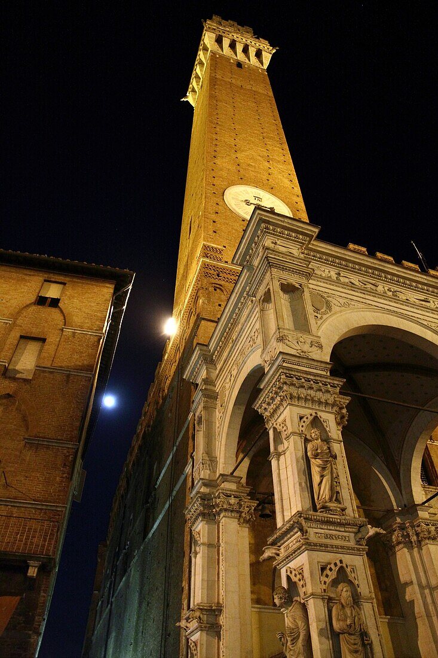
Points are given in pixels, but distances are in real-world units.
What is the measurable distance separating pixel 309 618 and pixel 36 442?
7691 mm

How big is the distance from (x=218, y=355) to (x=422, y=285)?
4.81 m

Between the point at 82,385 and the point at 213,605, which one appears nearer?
the point at 213,605

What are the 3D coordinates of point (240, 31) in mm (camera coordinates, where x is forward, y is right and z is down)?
(32531, 1468, -20291)

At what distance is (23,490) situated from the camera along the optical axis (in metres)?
10.3

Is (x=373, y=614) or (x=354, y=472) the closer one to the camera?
(x=373, y=614)

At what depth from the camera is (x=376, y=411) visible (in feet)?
38.8

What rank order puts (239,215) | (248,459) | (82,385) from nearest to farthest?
(248,459)
(82,385)
(239,215)

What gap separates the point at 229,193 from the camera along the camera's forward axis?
1927cm

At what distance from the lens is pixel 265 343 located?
818 cm

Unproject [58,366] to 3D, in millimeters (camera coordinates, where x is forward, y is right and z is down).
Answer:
(12430, -4176, 974)

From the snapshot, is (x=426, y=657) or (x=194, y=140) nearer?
(x=426, y=657)

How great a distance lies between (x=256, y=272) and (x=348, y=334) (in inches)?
81.7

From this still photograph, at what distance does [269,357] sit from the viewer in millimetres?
7742

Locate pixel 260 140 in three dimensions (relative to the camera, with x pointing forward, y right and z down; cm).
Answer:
(2386, 209, -941)

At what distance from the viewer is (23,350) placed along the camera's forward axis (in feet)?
41.9

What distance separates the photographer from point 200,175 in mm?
21156

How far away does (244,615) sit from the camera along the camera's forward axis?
821 cm

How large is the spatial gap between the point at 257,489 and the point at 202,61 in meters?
29.2

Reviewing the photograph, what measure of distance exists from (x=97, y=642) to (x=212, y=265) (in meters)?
20.2

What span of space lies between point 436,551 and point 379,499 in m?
1.63

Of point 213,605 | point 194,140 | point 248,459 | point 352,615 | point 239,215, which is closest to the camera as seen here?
point 352,615

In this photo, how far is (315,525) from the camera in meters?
5.83
